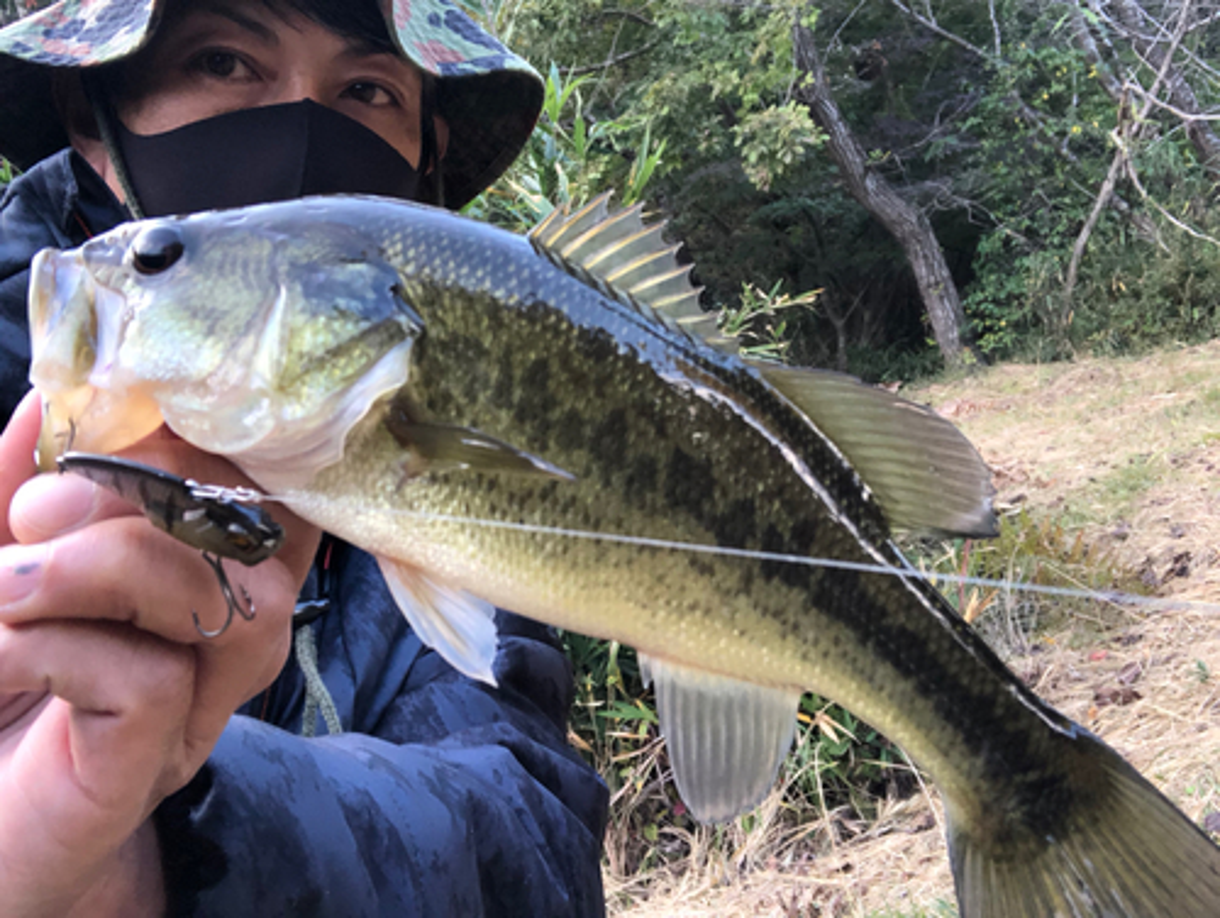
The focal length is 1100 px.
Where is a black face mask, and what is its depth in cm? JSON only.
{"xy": [262, 159], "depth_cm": 55.4}
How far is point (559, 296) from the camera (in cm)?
38.7
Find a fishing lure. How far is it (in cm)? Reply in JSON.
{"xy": [191, 518], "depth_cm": 29.8}
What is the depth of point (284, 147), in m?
0.557
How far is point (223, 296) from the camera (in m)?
0.361
